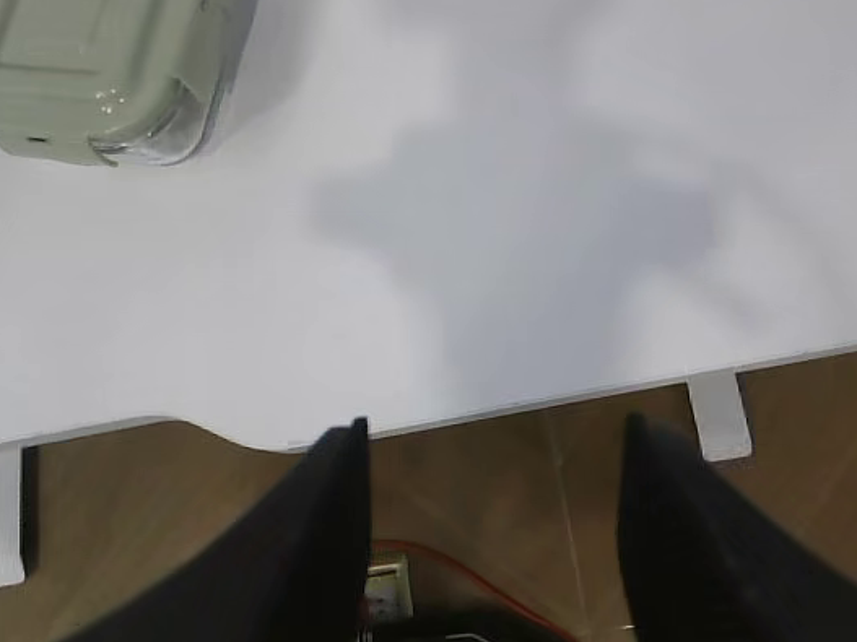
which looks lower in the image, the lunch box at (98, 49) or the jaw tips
the jaw tips
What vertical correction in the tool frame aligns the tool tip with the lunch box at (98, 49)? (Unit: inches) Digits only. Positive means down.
-1.4
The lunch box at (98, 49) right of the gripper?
nope
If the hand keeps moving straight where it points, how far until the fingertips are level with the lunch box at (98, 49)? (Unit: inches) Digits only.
9.0
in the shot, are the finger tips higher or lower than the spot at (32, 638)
higher
